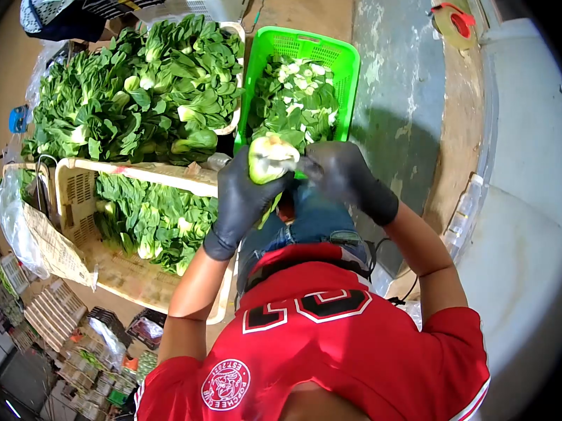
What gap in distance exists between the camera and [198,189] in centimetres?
45.4

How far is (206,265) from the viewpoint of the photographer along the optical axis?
0.930ft

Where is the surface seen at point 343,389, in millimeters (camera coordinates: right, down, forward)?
(59, 154, 133)

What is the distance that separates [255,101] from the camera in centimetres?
91.1

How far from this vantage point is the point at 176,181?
0.447 meters

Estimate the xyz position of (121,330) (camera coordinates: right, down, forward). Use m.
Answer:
(-1.833, 1.442, 1.729)

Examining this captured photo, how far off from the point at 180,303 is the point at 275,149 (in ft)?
0.893

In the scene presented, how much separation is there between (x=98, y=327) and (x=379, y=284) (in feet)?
9.088

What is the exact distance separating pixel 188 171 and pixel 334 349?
469 mm

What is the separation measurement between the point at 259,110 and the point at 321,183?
0.807m

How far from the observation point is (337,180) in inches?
10.57

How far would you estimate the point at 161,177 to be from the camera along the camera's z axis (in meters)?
0.448

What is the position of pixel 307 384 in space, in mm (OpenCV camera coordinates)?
(28, 158, 148)

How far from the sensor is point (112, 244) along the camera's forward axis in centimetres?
72.4

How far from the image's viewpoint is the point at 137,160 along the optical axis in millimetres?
583

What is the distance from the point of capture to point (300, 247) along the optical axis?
39.1cm
